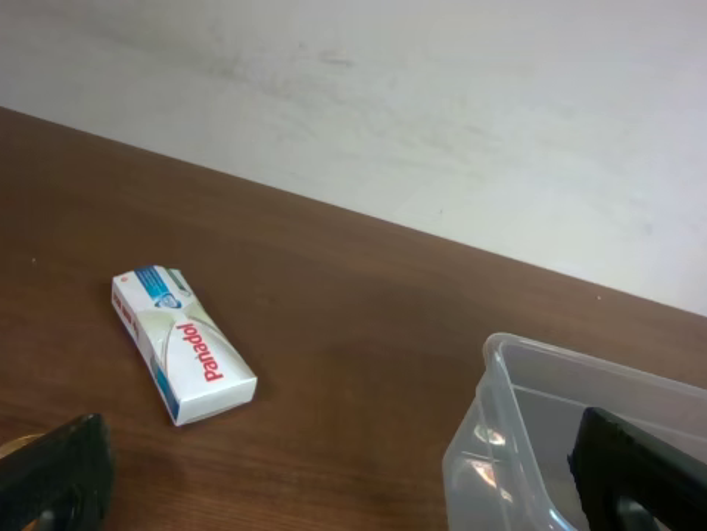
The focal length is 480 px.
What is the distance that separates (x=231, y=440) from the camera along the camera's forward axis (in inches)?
11.08

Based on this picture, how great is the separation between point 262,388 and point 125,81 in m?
0.430

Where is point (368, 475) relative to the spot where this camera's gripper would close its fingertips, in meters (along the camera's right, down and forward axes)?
(0.011, 0.094, 0.195)

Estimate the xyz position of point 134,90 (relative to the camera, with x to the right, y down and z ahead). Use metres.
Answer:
(-0.258, -0.206, 0.559)

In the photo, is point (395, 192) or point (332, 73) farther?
point (395, 192)

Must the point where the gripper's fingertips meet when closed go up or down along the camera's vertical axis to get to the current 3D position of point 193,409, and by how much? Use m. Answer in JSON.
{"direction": "down", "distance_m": 0.048}

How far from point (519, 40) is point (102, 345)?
0.508 m

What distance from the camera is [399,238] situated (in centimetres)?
59.7

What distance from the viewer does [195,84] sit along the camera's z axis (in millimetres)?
555

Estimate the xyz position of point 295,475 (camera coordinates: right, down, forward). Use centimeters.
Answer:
(-3.4, 12.1, 27.5)

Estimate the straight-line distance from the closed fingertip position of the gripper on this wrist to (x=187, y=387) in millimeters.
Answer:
201

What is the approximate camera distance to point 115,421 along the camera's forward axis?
0.268 metres

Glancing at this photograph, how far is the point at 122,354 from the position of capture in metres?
0.310

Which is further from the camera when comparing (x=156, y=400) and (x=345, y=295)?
(x=345, y=295)

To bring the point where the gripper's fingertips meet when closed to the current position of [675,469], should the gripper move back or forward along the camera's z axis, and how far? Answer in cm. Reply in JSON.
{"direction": "back", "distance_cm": 2.6}

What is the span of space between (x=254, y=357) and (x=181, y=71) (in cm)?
37.7

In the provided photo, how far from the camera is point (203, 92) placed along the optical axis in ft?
1.832

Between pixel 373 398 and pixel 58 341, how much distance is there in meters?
0.214

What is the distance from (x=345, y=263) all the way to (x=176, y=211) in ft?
0.594

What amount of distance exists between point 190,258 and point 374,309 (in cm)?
17.3

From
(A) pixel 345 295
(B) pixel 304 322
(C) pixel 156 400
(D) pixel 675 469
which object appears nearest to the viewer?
(D) pixel 675 469

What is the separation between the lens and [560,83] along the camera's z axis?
0.547 meters

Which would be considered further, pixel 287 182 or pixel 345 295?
pixel 287 182

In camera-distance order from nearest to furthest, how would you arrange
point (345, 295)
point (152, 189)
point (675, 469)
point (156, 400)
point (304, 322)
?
point (675, 469) < point (156, 400) < point (304, 322) < point (345, 295) < point (152, 189)

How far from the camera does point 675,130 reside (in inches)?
22.43

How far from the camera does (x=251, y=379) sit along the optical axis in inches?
11.50

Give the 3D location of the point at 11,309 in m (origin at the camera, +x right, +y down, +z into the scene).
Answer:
(-0.228, 0.029, 0.313)
